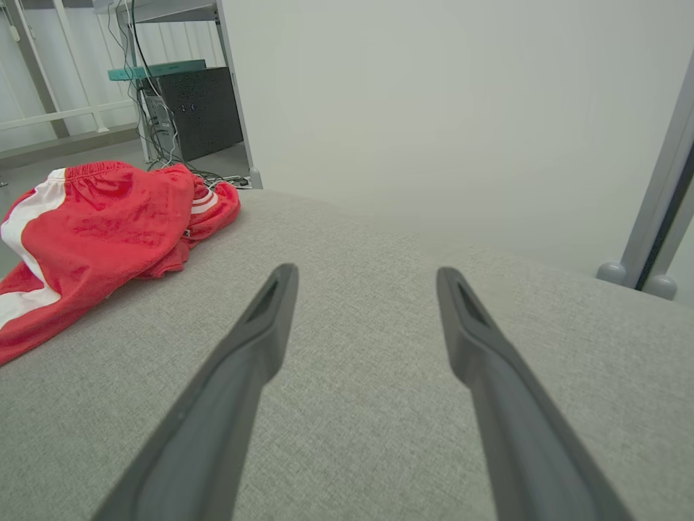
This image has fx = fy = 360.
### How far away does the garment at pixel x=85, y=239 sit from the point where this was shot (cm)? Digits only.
33.9

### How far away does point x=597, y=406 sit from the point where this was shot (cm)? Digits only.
20.2

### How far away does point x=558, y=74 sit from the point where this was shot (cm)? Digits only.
49.1

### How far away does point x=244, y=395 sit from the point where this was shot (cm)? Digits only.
7.1

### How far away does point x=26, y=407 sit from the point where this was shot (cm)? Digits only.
24.8

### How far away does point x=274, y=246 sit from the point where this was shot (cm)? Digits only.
40.6

